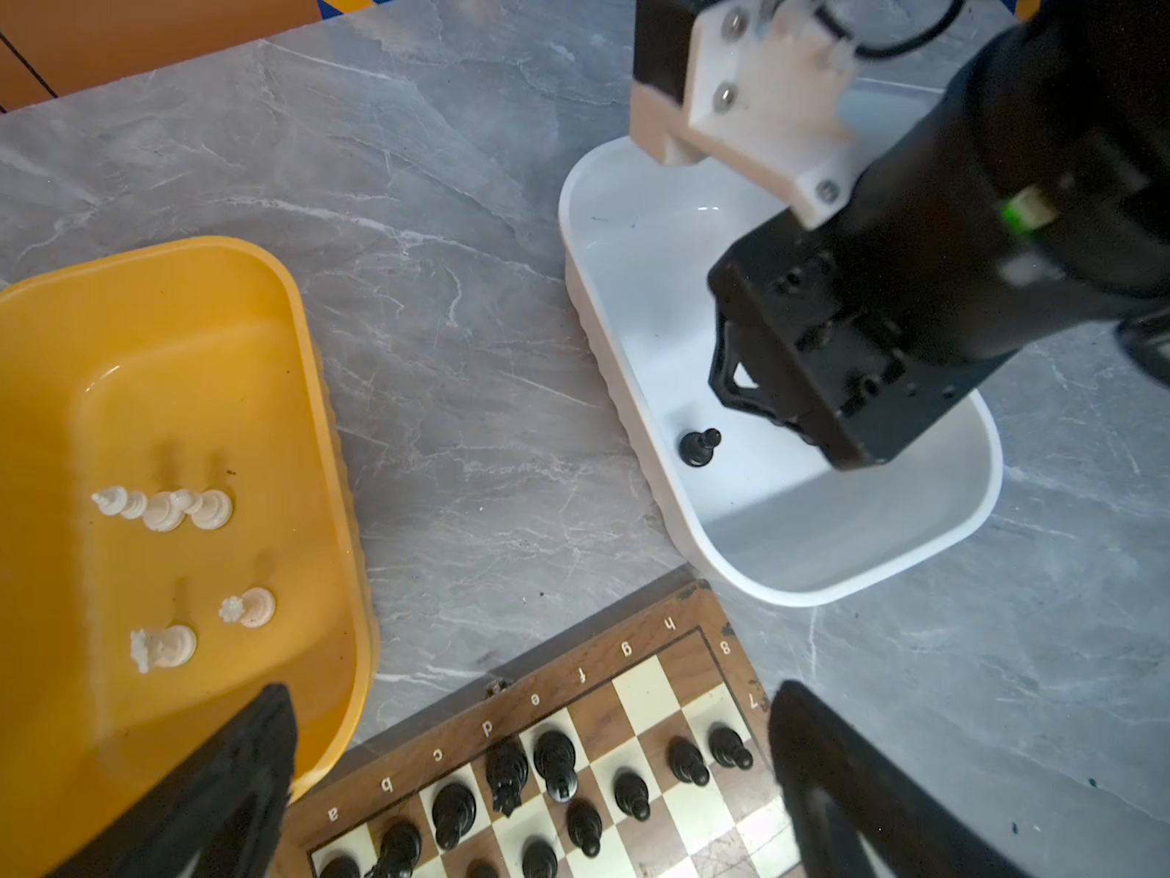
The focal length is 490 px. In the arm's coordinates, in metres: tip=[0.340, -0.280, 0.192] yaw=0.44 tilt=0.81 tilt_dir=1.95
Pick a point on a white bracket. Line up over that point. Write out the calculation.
White bracket: pixel (760, 99)
Where the gripper would land: (510, 652)
Offset right in the picture ≈ 0.072 m
Offset up in the picture ≈ 0.154 m
Picture right, in the arm's axes = (cos(yaw), sin(yaw)) = (cos(0.44), sin(0.44)) = (0.905, 0.426)
Picture up, in the arm's axes = (-sin(yaw), cos(yaw)) = (-0.426, 0.905)
Move = offset right * picture right + offset up * picture up = 0.072 * (0.905, 0.426) + 0.154 * (-0.426, 0.905) = (0.000, 0.170) m
Goal = tip + move = (0.340, -0.280) + (0.000, 0.170) = (0.340, -0.110) m
Length of the move = sqrt(0.000^2 + 0.170^2) = 0.170 m
Lined up before the move (within 0.02 m)? 0.170 >= 0.02, so no
